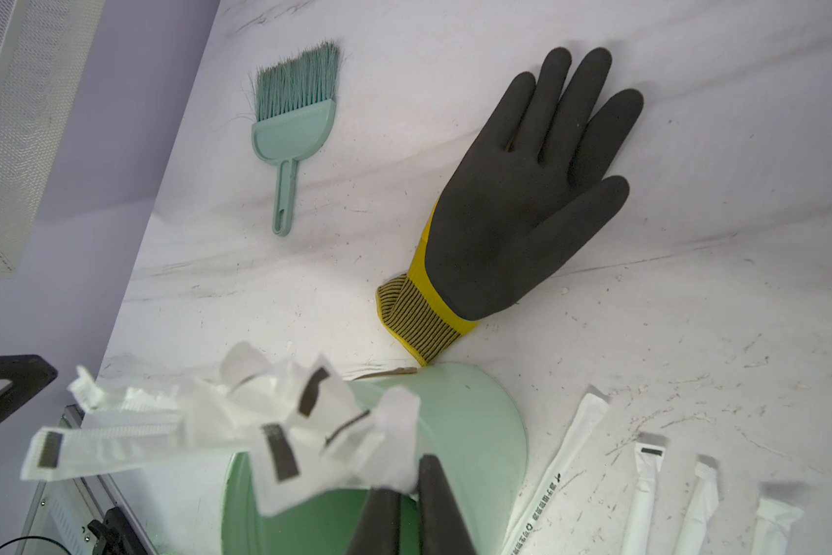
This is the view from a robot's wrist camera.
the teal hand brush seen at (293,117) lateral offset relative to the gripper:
128 mm left
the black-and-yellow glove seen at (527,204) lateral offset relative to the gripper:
83 mm right
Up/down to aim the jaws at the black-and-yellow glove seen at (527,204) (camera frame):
up
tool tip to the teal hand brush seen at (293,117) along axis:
343 mm
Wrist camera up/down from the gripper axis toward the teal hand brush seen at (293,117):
up
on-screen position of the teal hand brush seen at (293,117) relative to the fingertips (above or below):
above
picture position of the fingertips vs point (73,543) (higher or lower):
higher
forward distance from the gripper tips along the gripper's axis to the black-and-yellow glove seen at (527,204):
169 mm
